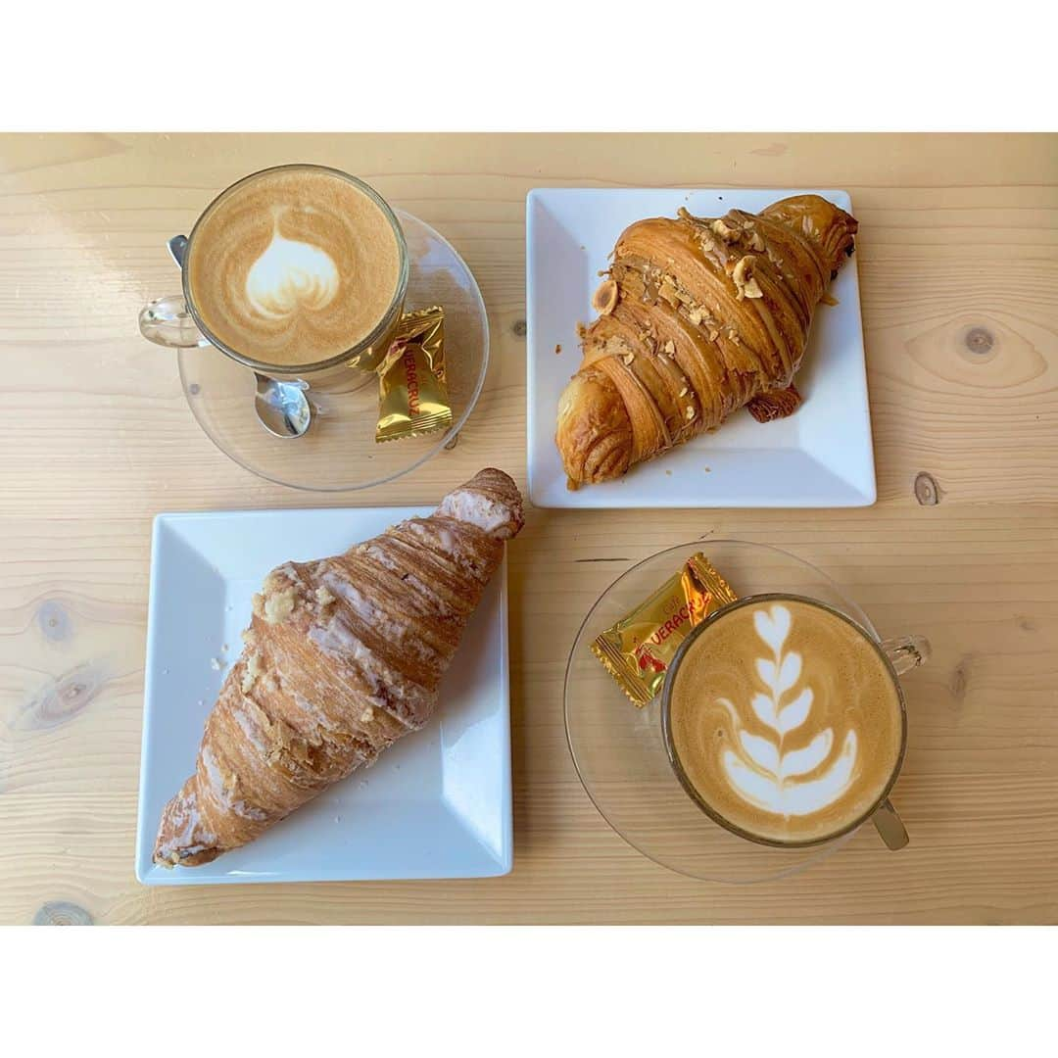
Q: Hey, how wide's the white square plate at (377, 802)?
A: About 0.183 m.
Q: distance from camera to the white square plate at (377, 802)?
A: About 0.516 m.
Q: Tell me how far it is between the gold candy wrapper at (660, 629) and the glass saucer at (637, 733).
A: About 0.043 m.
